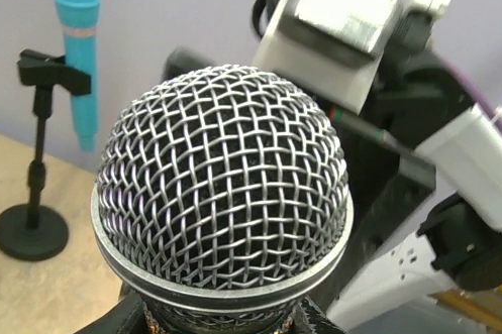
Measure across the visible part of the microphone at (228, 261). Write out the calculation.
True size ≈ 4.3 cm
Opposite edges: (139, 293), (352, 217)
Size in pixels = sqrt((352 - 139)^2 + (293 - 217)^2) = 226 px
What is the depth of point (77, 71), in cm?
48.1
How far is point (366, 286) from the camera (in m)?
0.531
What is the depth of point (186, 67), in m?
0.196
